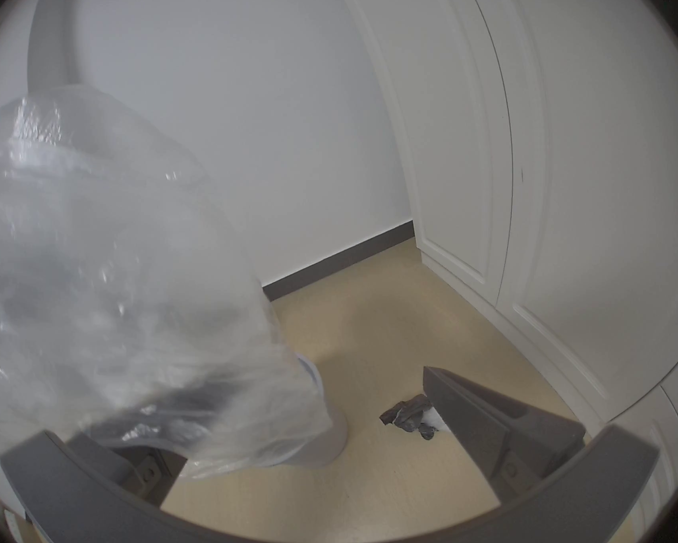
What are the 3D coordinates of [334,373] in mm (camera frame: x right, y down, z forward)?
(-10, 307, 579)

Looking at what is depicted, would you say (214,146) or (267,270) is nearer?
(214,146)

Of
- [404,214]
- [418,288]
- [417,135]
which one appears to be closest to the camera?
[417,135]

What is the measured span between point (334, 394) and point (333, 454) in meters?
0.178

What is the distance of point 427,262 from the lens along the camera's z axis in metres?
0.793

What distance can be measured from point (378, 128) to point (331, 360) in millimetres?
882

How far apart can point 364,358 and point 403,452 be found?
0.920 feet

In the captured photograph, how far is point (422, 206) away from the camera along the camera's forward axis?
0.620 m

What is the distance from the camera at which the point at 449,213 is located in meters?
0.512

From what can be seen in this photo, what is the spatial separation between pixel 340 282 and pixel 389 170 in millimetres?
539

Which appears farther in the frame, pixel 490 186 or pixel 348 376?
pixel 348 376

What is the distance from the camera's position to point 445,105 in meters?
0.329

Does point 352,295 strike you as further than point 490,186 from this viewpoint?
Yes

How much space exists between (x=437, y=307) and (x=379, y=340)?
8.80 inches

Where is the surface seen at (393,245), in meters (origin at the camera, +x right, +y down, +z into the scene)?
(0.270, -0.127, 1.007)

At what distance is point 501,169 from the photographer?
29.5cm

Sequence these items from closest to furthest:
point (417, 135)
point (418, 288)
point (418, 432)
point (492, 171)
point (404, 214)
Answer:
point (492, 171), point (418, 432), point (417, 135), point (418, 288), point (404, 214)

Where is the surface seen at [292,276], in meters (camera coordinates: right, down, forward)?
(-0.216, 0.023, 0.941)

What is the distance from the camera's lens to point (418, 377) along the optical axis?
1.610 ft

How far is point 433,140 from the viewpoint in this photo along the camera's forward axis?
1.385ft

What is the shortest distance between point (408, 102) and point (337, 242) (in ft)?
2.011

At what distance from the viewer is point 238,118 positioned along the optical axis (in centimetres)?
57.0

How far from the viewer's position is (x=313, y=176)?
0.755 metres
